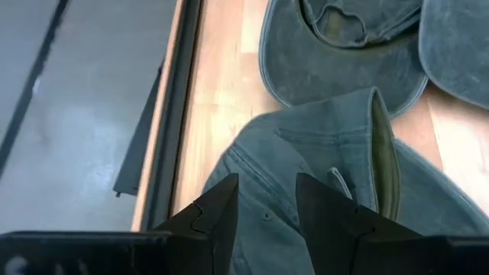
How much left-right adjustment before the fingers are lined up with the dark table frame rail at x=172, y=114? -> left by 0.085 metres
Approach-axis distance from fingertips to the dark table frame rail at x=172, y=114, please. -> 0.144 metres
